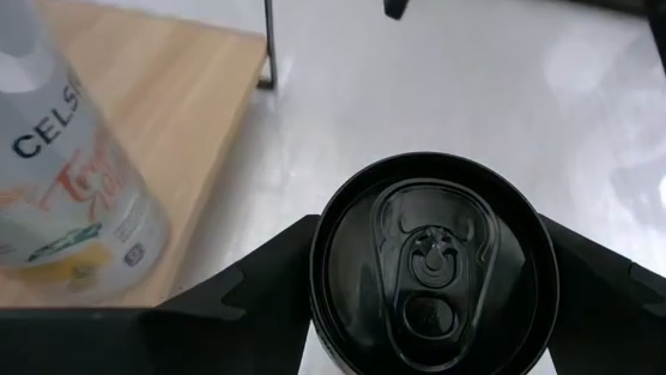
What's the spacing between the jaw tips and the black can? Roughly is fine.

approximately 3 centimeters

